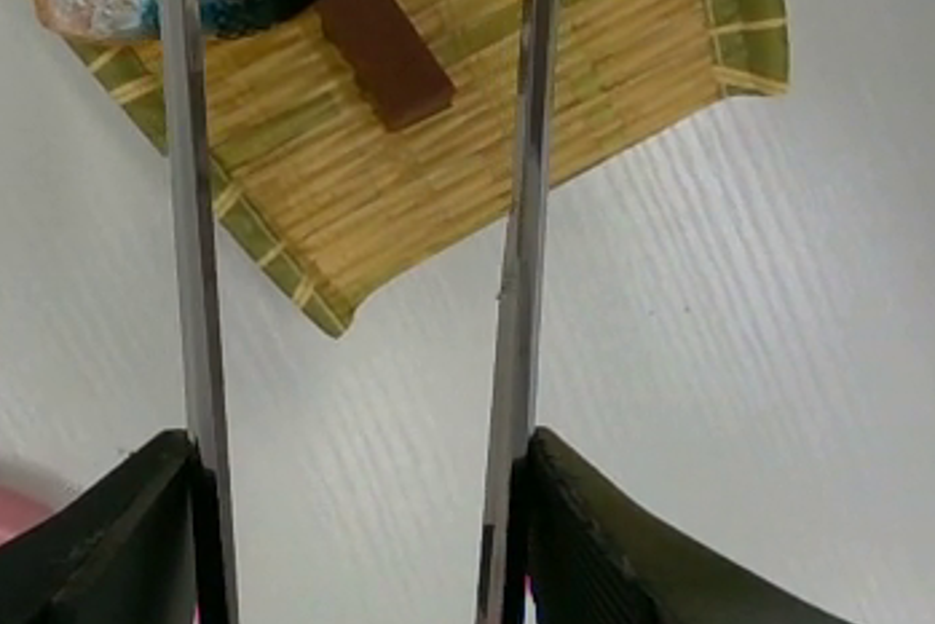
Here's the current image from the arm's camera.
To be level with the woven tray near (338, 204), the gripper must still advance 10.0cm.
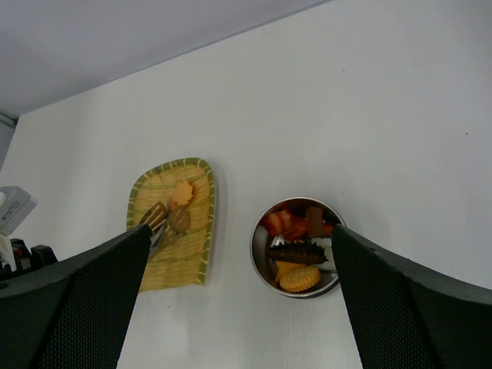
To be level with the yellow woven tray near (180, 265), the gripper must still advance 11.9cm.
